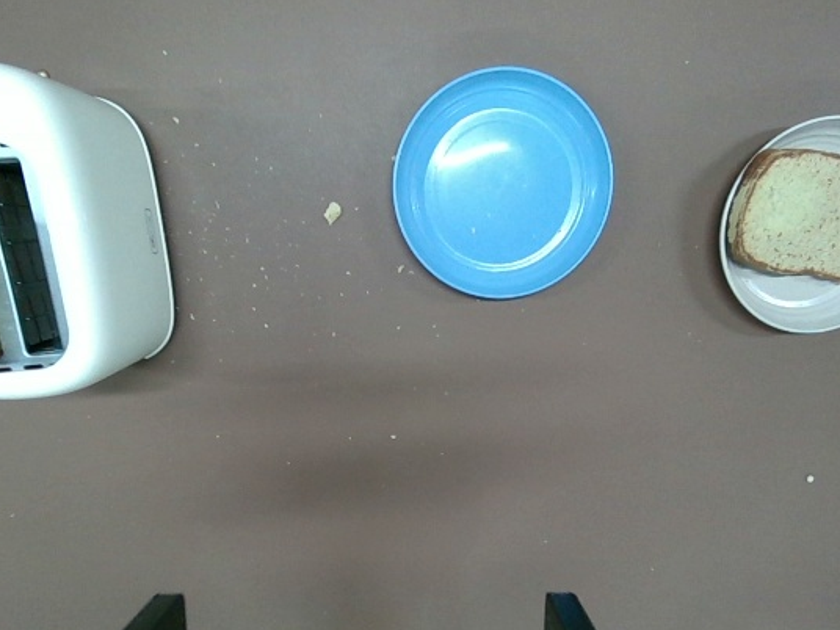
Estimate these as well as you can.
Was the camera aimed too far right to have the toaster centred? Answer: Yes
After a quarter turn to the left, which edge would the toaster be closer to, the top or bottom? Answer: Bottom
